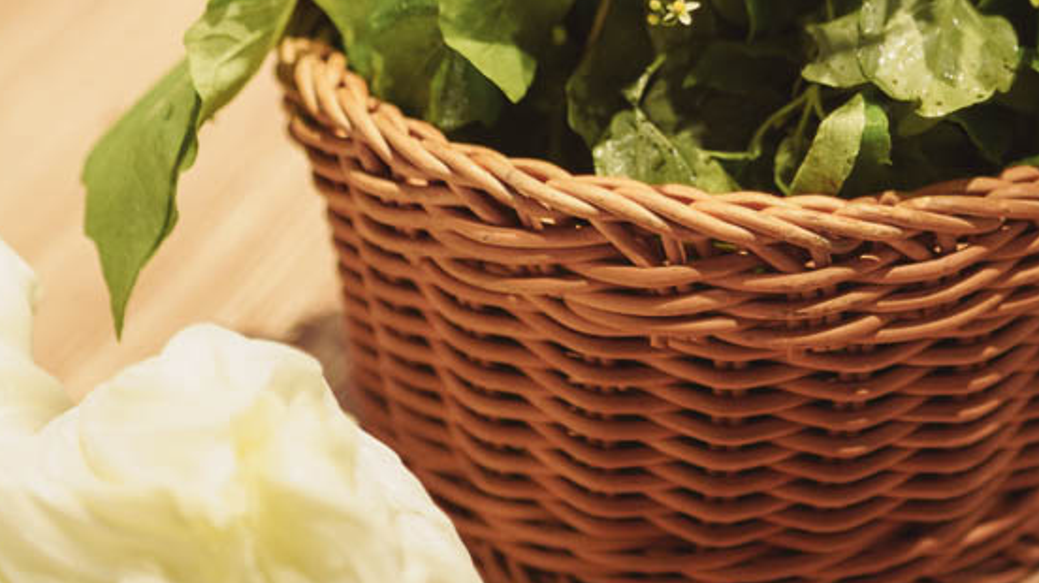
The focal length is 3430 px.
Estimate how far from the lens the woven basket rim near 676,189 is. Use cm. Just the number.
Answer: 67.9
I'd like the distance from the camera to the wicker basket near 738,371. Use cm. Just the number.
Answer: 69.8
